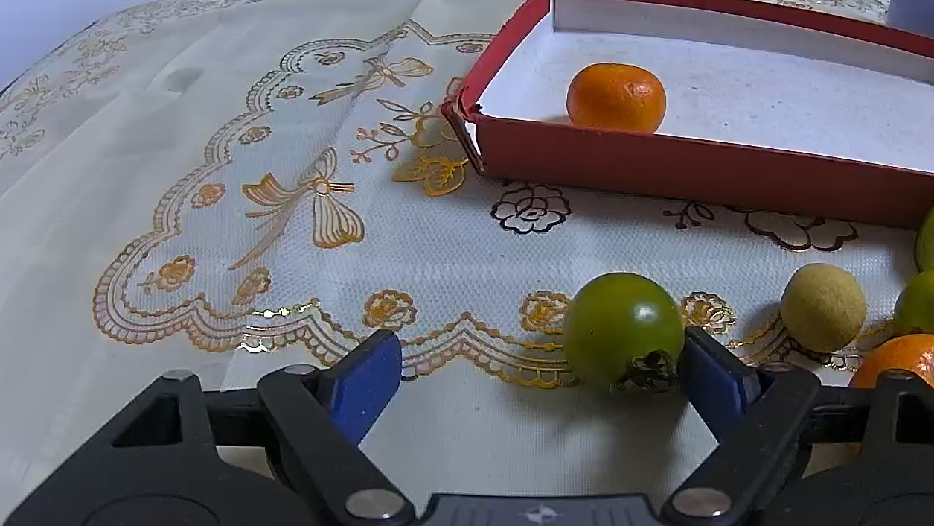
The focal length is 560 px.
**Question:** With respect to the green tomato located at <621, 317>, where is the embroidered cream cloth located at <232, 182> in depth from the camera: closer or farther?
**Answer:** farther

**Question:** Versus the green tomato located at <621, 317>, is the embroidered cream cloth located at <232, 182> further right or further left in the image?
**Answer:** left

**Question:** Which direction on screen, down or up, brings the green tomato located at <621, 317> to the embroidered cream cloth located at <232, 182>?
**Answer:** up

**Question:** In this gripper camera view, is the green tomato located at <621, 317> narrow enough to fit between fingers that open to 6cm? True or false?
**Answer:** true

